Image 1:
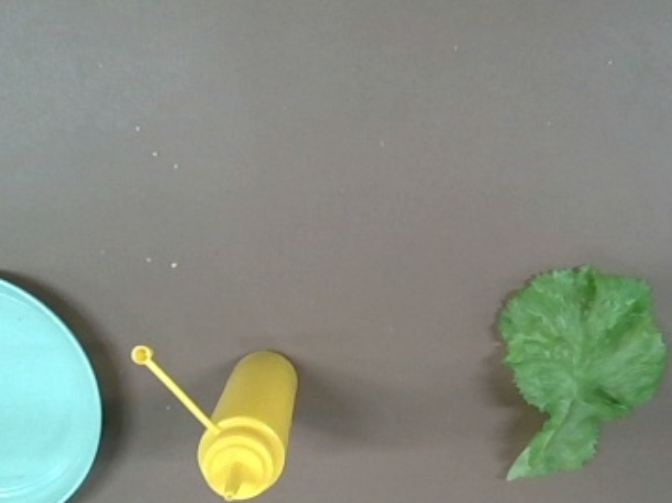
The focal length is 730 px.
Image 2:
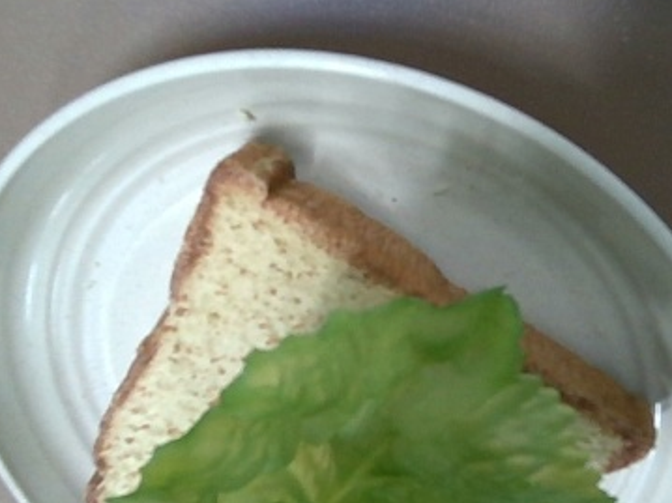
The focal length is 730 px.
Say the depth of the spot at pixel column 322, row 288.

~16.2 centimetres

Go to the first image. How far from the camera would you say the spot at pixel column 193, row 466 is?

~54.3 centimetres

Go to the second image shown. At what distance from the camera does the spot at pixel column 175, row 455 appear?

~15.3 centimetres

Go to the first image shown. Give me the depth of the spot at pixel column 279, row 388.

~46.1 centimetres

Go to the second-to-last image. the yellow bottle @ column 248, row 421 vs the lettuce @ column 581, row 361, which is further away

the lettuce

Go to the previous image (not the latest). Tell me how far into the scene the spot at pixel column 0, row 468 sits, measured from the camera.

~54.5 centimetres

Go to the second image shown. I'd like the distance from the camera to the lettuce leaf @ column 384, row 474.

~13.9 centimetres

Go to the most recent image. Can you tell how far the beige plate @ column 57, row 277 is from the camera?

~19.0 centimetres

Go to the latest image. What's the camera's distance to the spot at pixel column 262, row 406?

~15.4 centimetres

